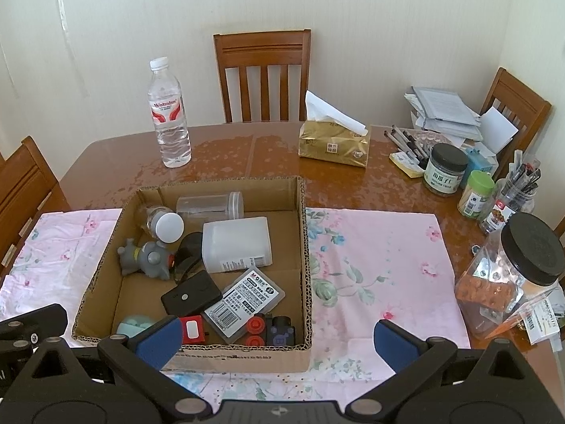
The real width of the black flat box at pixel (190, 297) is roughly 7 cm.
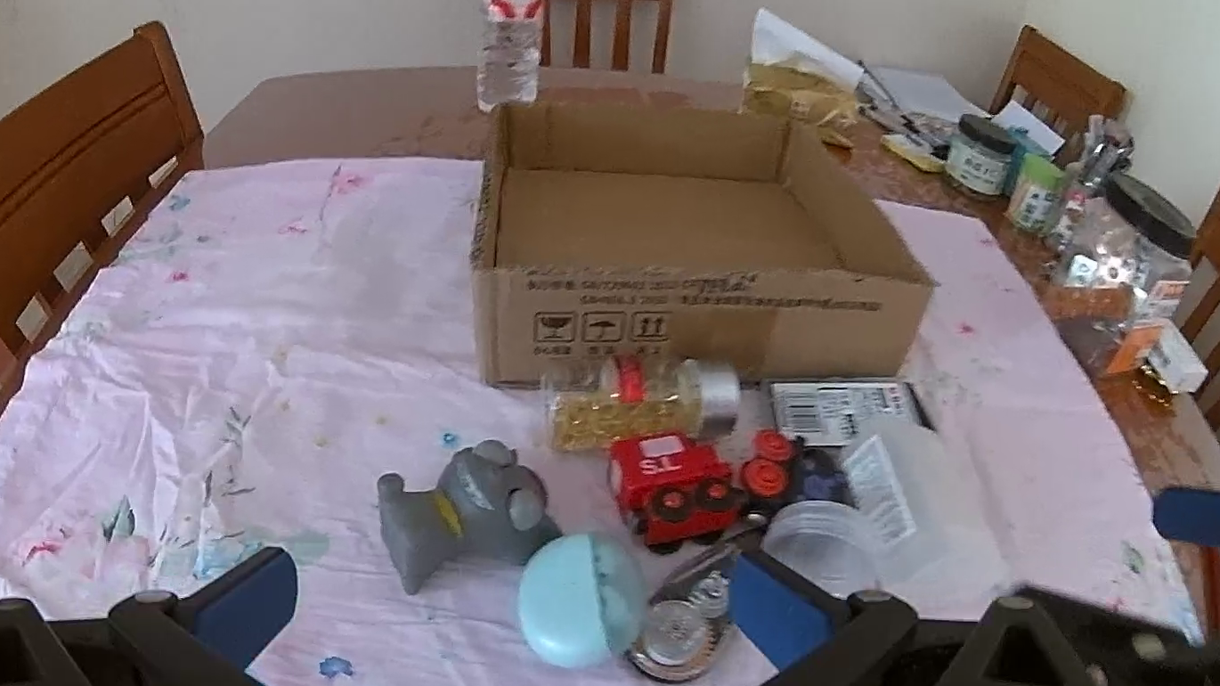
The real width of the light blue egg capsule is roughly 5 cm.
